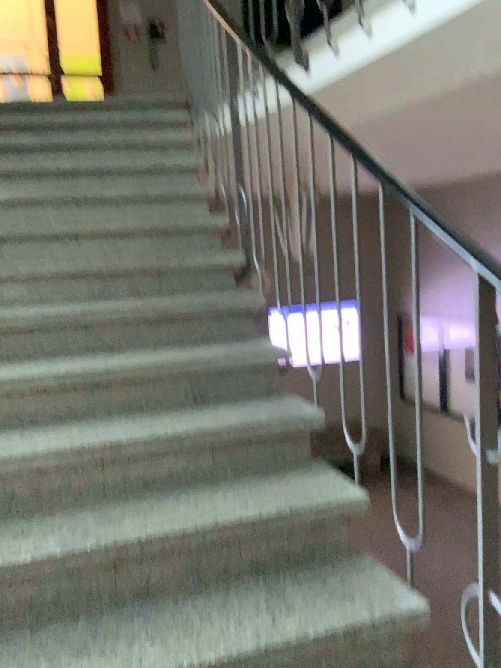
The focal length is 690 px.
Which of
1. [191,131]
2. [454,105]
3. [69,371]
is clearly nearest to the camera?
[69,371]

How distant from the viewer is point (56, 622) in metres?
1.56

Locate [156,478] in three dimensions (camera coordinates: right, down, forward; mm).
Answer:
(-264, 402, 1909)

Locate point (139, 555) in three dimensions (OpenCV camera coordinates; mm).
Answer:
(-265, 530, 1634)

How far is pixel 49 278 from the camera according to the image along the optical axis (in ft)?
9.01

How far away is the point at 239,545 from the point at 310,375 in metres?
0.69

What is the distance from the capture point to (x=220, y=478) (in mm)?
1969

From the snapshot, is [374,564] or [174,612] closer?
[174,612]

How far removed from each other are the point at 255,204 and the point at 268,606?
157 cm

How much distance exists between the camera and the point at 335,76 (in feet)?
10.6

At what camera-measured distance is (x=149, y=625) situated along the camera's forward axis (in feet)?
5.04

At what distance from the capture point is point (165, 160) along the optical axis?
3787 millimetres

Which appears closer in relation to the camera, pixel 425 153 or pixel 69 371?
pixel 69 371

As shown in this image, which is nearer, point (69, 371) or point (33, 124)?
point (69, 371)

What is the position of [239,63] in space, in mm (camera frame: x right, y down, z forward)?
(-46, -1127, 2896)

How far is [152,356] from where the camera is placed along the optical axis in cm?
243

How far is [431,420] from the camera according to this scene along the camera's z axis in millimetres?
1530

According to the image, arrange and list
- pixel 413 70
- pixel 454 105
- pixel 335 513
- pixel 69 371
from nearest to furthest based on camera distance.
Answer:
1. pixel 335 513
2. pixel 69 371
3. pixel 413 70
4. pixel 454 105

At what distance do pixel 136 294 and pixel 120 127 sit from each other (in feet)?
5.99

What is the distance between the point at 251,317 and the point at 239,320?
5 cm

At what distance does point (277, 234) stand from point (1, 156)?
2092 millimetres

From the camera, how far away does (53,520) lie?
1.82 meters

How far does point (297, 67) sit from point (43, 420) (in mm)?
2153
